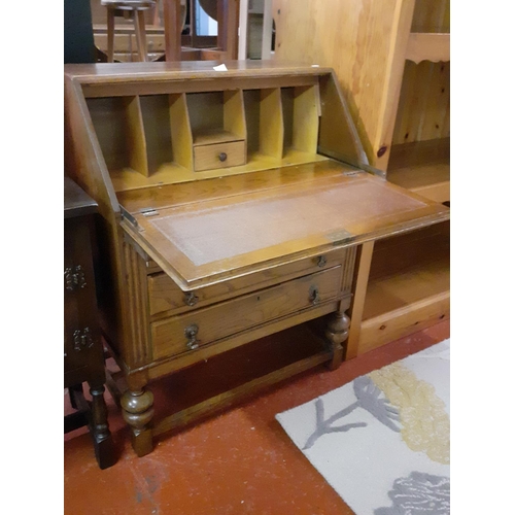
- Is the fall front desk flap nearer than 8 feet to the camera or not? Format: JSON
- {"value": true}
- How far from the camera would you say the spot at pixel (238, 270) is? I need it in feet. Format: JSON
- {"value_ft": 5.4}
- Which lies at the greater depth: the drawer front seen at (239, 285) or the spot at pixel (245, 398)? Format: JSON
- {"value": "spot at pixel (245, 398)"}
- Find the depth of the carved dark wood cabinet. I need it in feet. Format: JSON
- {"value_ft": 6.3}
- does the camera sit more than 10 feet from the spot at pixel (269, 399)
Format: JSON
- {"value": false}
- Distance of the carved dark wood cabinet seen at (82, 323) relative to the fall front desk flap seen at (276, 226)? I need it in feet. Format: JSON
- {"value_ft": 1.8}
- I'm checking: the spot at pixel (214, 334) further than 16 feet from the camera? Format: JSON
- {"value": false}
